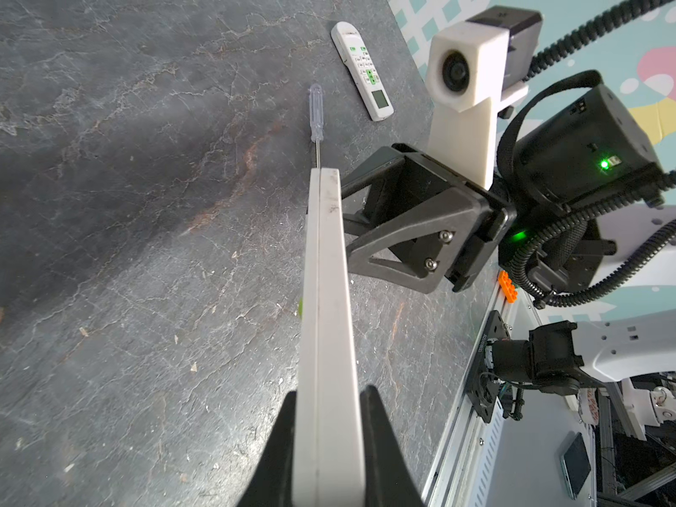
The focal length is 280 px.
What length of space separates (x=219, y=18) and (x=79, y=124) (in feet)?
0.623

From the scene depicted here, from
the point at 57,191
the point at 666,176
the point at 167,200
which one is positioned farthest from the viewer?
the point at 167,200

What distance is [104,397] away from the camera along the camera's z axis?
0.577ft

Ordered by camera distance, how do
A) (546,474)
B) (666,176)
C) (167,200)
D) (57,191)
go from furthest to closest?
(546,474) → (167,200) → (57,191) → (666,176)

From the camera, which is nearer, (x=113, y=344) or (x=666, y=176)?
(x=666, y=176)

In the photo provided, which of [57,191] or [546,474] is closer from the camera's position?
[57,191]

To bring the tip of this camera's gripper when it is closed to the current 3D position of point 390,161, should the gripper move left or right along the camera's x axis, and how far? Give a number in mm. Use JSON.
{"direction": "right", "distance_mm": 40}

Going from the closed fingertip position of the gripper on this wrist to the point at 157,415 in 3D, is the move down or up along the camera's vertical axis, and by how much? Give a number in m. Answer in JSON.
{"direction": "down", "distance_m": 0.055}

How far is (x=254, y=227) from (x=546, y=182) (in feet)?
0.762

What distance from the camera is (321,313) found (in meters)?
0.084

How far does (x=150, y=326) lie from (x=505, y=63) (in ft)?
0.862

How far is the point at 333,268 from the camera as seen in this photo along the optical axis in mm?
96

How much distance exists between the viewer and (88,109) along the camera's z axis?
200mm

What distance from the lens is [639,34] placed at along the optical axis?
45.6 cm

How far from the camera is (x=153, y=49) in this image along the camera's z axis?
240 mm

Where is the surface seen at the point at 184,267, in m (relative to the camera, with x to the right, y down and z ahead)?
(-0.122, 0.010, 0.222)

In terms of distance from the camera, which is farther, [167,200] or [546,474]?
[546,474]

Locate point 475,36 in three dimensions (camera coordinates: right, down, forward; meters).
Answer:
(0.065, -0.098, 0.135)

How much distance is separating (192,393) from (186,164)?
0.173m

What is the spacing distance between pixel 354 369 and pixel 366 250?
0.091 meters

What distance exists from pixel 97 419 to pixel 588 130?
0.330 m

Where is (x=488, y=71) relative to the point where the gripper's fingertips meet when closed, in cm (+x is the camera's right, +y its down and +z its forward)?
(7.7, -13.1, 4.3)

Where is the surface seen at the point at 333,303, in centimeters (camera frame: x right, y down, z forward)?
(-0.2, 1.4, 8.7)

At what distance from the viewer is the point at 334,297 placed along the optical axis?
0.088 metres

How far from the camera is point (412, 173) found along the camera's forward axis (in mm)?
197

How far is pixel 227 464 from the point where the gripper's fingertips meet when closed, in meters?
0.174

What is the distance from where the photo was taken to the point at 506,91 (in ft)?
0.505
